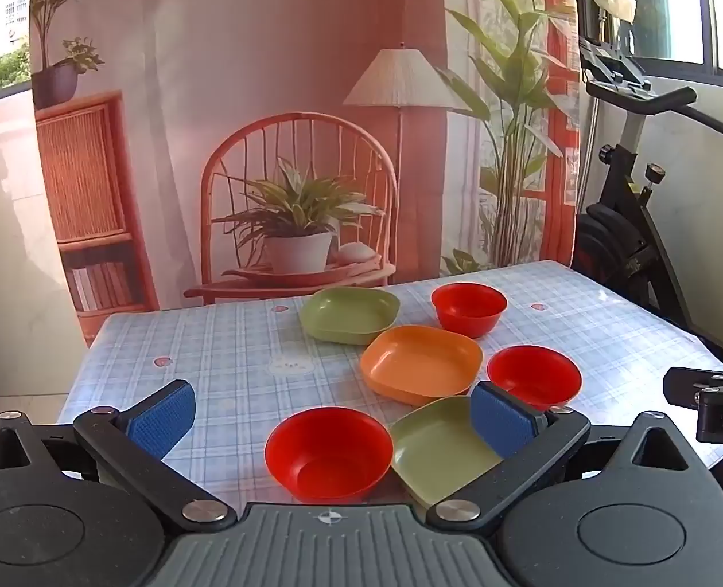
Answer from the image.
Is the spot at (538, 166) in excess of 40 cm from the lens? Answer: yes
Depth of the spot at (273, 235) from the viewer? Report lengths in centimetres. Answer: 73.5 cm
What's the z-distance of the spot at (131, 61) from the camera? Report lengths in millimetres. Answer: 533 mm
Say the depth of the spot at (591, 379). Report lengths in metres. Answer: 0.484 m
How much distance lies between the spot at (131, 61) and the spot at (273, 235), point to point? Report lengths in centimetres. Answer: 39.5 cm
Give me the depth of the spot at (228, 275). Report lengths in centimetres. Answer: 74.2 cm
